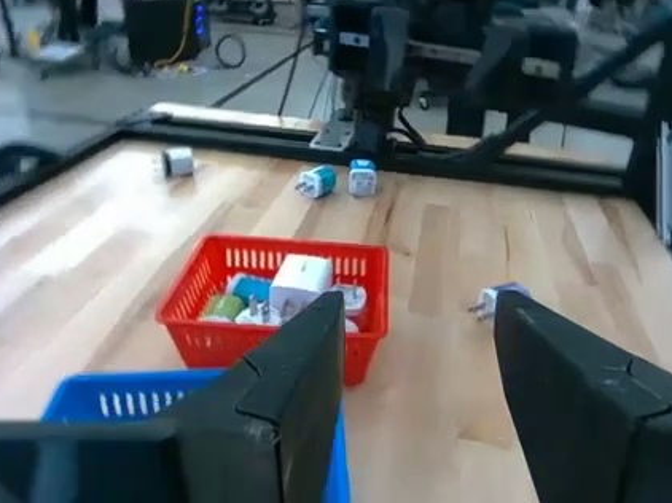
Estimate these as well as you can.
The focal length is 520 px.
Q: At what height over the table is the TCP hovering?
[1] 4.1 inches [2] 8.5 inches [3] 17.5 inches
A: 2
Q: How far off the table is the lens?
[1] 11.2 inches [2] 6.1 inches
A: 1
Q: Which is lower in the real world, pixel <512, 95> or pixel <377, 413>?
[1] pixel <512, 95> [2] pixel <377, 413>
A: 2
